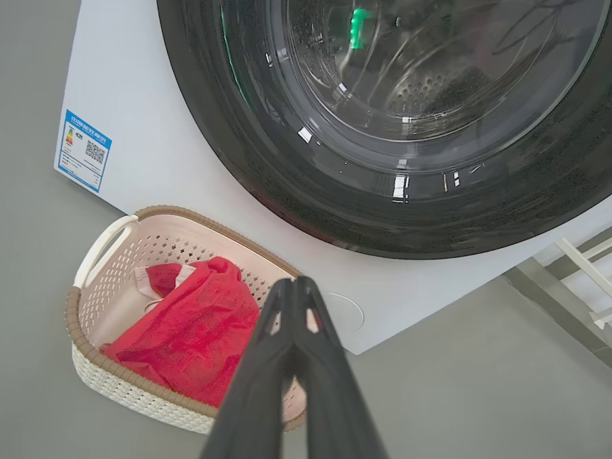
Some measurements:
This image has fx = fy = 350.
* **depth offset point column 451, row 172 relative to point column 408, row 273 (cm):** -11
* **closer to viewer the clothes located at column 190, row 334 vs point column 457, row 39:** point column 457, row 39
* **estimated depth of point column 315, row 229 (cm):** 40
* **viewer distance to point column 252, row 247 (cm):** 46
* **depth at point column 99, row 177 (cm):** 47
